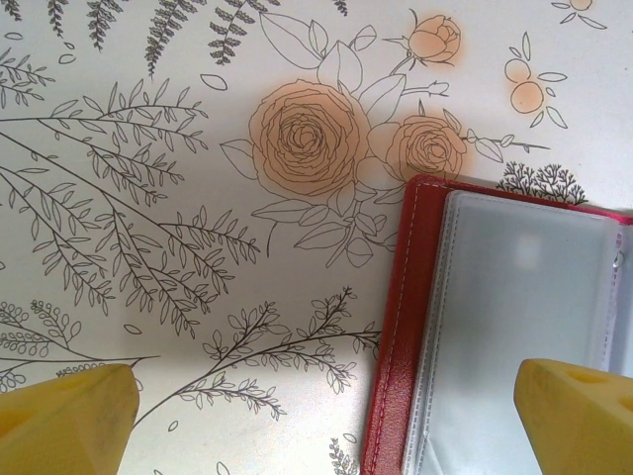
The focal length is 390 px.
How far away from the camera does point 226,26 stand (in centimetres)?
12.7

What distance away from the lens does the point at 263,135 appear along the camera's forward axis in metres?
0.128

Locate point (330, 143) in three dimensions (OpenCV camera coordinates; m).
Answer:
(0.004, -0.032, 0.130)

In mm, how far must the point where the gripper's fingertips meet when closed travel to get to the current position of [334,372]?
37

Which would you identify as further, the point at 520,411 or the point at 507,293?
the point at 507,293

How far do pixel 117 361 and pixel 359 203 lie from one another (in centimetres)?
9.4

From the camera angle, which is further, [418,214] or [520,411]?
[418,214]

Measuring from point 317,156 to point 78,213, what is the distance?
0.079 m

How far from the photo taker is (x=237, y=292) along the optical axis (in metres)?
0.126

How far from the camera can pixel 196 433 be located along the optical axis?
12.4cm

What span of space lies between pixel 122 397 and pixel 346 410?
2.83 inches

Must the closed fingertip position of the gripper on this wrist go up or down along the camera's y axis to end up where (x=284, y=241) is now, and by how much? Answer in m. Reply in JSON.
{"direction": "up", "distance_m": 0.033}

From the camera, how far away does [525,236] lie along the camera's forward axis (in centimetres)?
13.1

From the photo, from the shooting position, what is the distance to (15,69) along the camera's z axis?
0.394 ft

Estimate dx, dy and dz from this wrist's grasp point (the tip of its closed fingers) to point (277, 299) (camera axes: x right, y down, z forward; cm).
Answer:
(-1.6, -1.4, 3.4)

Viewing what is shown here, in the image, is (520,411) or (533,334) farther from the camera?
(533,334)

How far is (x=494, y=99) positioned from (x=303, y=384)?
11.9cm

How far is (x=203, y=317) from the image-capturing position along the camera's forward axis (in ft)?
0.410

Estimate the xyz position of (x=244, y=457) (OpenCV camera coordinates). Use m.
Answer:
(-0.025, 0.072, 0.126)

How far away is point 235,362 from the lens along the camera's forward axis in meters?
0.126

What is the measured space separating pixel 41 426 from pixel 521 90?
0.163 m

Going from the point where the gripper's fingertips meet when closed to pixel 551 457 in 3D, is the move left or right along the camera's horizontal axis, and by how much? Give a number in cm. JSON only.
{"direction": "right", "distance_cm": 4.8}

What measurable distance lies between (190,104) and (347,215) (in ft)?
0.207

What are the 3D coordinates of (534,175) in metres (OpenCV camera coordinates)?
(0.077, -0.022, 0.137)

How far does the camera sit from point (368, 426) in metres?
0.129
